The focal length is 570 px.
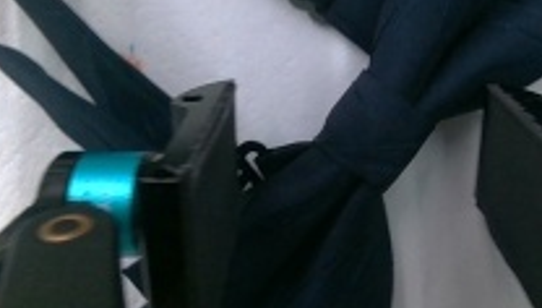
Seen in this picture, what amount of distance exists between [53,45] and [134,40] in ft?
0.054

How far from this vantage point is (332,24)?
0.117 meters

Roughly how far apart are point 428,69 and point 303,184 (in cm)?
2.8

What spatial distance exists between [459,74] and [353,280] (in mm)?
39

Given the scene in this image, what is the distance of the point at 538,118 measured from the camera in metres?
0.081

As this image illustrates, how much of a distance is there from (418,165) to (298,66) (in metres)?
0.032

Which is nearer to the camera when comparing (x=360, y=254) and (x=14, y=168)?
(x=360, y=254)

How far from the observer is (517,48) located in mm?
91

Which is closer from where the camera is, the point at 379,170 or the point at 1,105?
the point at 379,170

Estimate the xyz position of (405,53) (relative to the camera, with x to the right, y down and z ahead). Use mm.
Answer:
(22, -17, 91)

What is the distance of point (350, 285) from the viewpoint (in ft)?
0.315

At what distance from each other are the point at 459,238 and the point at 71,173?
0.251 ft

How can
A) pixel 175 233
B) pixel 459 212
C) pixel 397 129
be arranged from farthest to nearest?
pixel 459 212
pixel 397 129
pixel 175 233

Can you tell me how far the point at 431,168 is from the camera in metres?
0.116

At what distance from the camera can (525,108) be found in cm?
8.4

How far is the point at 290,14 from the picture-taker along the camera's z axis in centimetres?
11.9

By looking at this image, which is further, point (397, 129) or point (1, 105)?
point (1, 105)

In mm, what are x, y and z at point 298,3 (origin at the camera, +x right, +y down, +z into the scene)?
(6, -32, 118)

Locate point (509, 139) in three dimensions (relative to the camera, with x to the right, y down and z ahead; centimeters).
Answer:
(3.7, -0.2, 8.6)

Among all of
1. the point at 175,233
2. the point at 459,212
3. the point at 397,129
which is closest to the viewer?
the point at 175,233

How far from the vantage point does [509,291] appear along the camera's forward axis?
0.376ft

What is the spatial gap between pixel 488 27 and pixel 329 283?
0.166 ft

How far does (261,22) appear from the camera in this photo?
119mm
